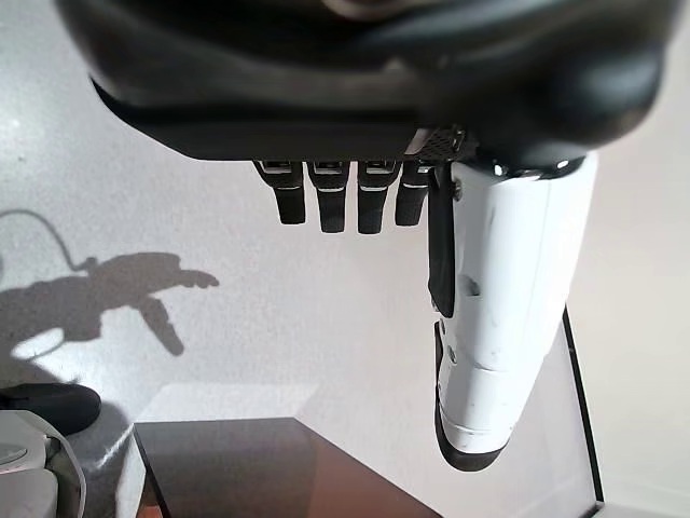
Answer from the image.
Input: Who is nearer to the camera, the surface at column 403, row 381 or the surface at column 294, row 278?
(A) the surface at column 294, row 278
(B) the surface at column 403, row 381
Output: (A)
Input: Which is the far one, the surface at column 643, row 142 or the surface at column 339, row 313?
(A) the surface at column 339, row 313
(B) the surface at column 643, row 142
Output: (B)
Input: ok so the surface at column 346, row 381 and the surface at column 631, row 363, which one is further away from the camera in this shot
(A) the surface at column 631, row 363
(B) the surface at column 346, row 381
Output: (A)
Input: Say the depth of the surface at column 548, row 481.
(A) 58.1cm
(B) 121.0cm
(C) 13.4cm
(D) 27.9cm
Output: (B)
